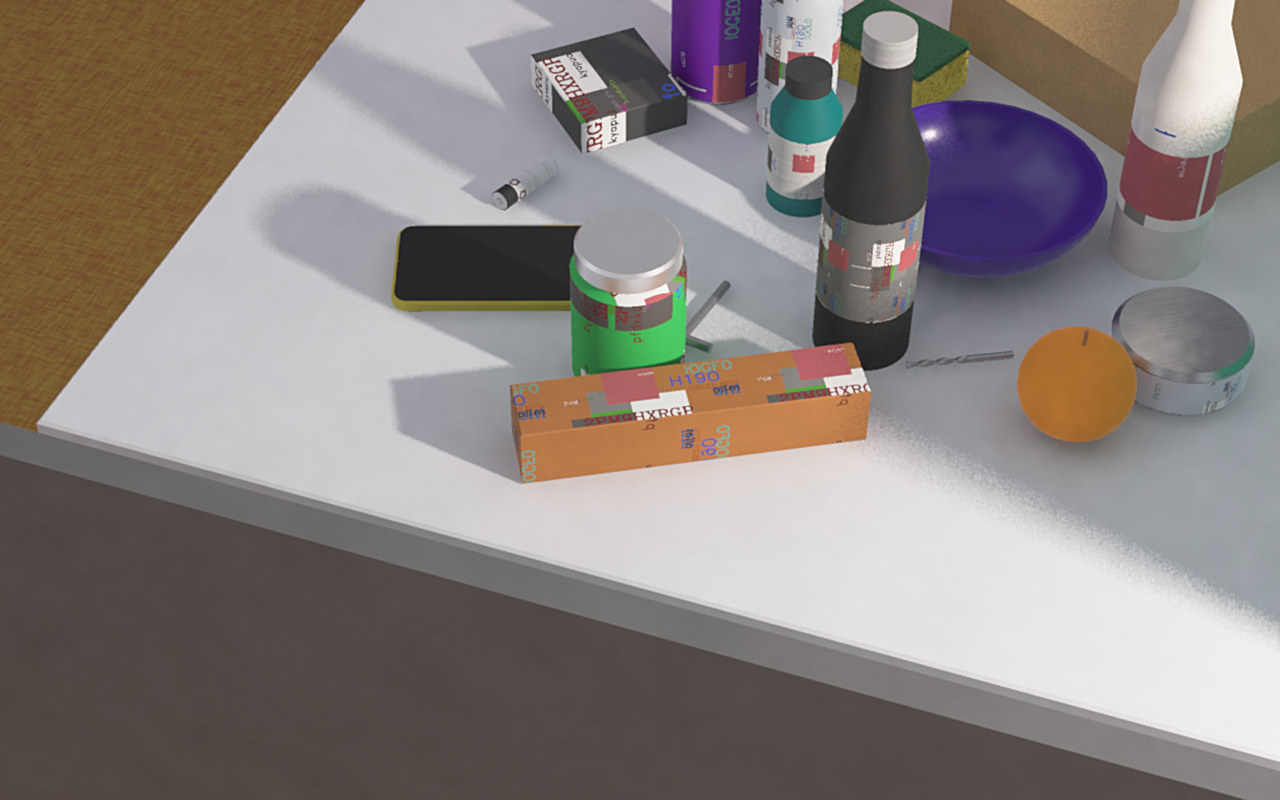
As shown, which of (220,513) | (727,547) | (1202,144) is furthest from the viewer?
(1202,144)

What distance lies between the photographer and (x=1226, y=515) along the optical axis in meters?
1.311

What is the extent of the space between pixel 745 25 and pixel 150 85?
1810mm

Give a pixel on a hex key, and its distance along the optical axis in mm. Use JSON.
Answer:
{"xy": [701, 316], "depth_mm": 1424}

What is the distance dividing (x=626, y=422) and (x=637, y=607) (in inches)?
10.44

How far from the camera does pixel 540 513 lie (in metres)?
1.310

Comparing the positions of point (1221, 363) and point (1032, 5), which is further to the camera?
point (1032, 5)

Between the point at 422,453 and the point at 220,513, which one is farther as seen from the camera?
the point at 422,453

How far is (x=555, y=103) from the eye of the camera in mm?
1567

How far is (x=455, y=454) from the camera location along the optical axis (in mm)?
1343

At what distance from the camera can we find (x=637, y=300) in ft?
4.310

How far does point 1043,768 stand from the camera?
1011 millimetres

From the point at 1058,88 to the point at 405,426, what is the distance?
52.7cm

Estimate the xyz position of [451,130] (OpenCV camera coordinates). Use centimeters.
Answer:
(-12.9, -18.4, 156.6)

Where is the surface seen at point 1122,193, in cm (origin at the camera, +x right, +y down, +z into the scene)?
(30.3, -13.0, 143.9)

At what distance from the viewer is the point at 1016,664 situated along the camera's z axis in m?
1.232

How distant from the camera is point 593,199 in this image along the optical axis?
1513 millimetres
